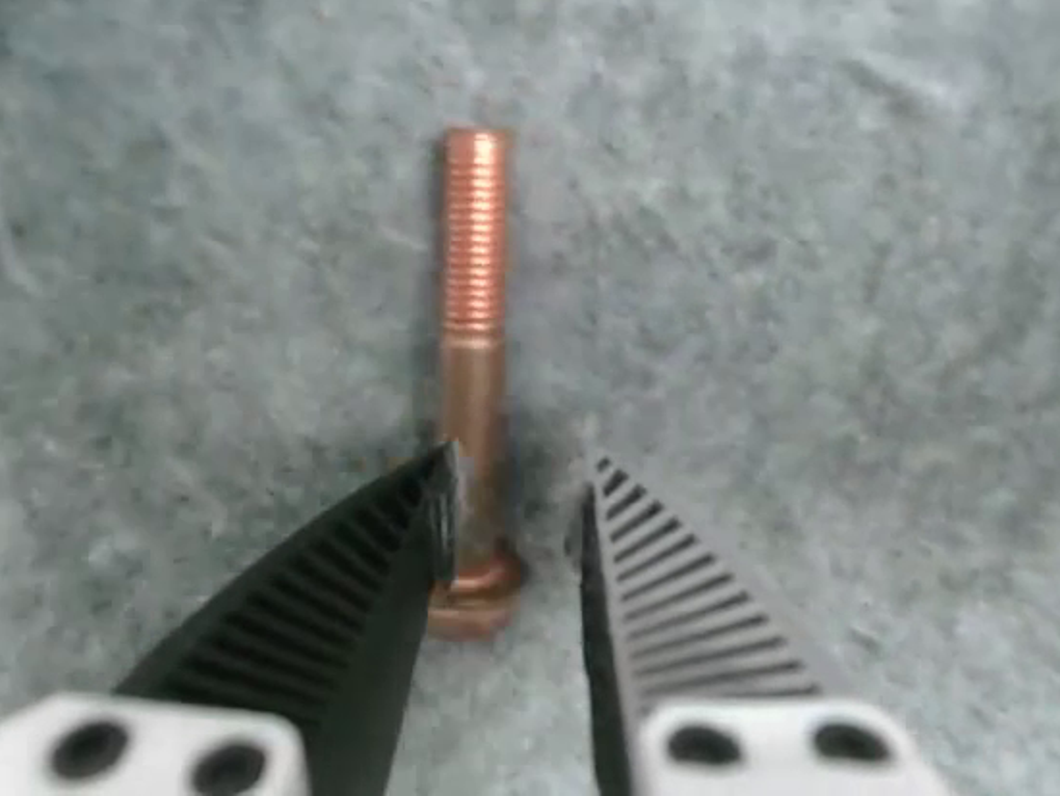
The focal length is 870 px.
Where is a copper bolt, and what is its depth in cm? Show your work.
Position in the image: (475, 608)
Edges: (474, 637), (489, 132)
Apparent span = √((489 − 474)² + (637 − 132)²) = 505 px
Physical span ≈ 7.4 cm
Depth = focal length × physical span ÷ apparent span = 870 × 7.4 ÷ 505 = 12.7 cm
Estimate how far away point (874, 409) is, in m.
0.122
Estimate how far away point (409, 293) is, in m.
0.129
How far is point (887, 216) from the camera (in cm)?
11.4
